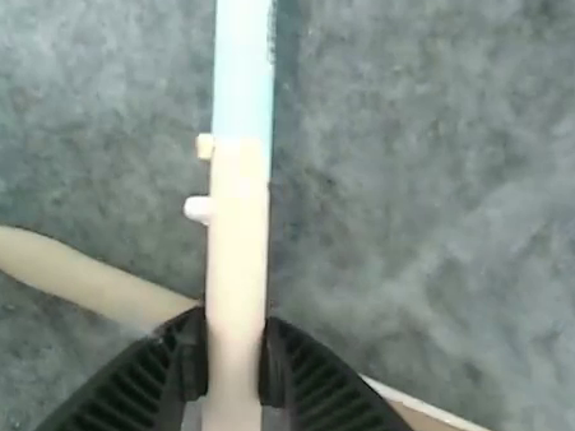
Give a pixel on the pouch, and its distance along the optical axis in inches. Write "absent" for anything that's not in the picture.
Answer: absent
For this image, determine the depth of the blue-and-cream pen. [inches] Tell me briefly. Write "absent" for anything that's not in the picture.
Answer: Roughly 4.6 inches.
